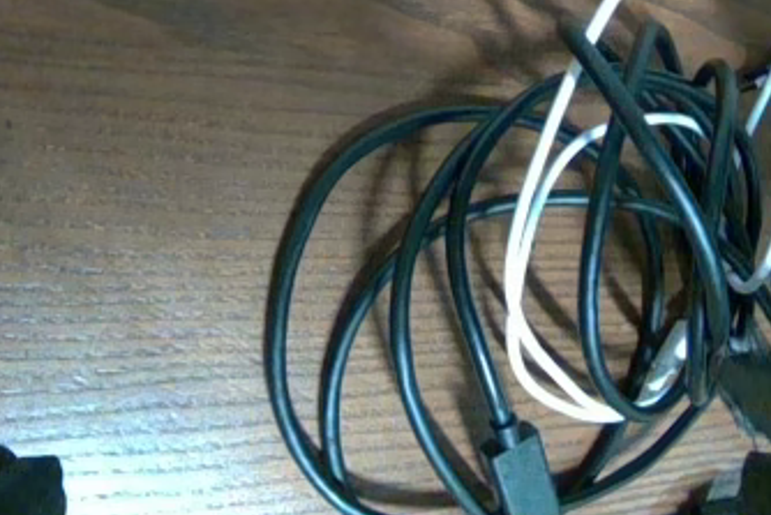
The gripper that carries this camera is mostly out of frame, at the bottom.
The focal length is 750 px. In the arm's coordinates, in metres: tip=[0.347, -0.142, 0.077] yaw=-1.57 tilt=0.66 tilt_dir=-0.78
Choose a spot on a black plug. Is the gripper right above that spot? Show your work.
Black plug: at (518, 467)
Going straight down, the gripper lands at: (219, 373)
Error right in the picture ≈ 0.073 m
Error up in the picture ≈ -0.027 m
Picture right, in the arm's axes = (cos(yaw), sin(yaw)) = (cos(-1.57), sin(-1.57)) = (0.001, -1.000)
Picture up, in the arm's axes = (-sin(yaw), cos(yaw)) = (1.000, 0.001)
Move = error right · picture right + error up · picture up = 0.073 · (0.001, -1.000) + (-0.027) · (1.000, 0.001) = (-0.027, -0.073) m
Goal = tip + move = (0.347, -0.142) + (-0.027, -0.073) = (0.320, -0.215) m
Length of the move = √((-0.027)² + (-0.073)²) = 0.078 m
Lined up (within 0.02 m)? 0.078 ≥ 0.02, so no
